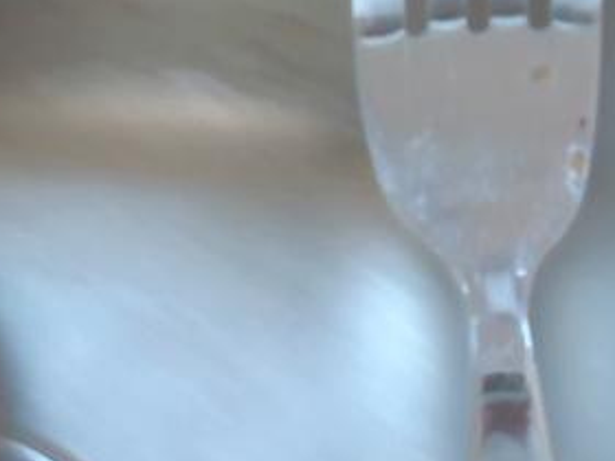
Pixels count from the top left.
<question>I'm checking: the spot at column 170, row 231 further than 81 cm from the camera?</question>
<answer>No</answer>
<question>Give me the depth of the spot at column 205, row 99. Measure in cm. Tell me briefly.</question>
<answer>Maybe 38.5 cm.</answer>
<question>Work out how far the spot at column 207, row 20 is from the camera's viewpoint. Measure in cm. Tell me briefly.</question>
<answer>About 38.9 cm from the camera.</answer>
<question>What distance separates the spot at column 251, row 405 from the camera, in cm? Tell me briefly.</question>
<answer>That's 36.6 cm.</answer>
<question>Camera distance of the spot at column 352, row 117, in cm? Tell me briefly.</question>
<answer>About 38.4 cm.</answer>
<question>What's the z-distance of the spot at column 291, row 354 from the camera, in cm? Tell me briefly.</question>
<answer>Somewhere near 36.9 cm.</answer>
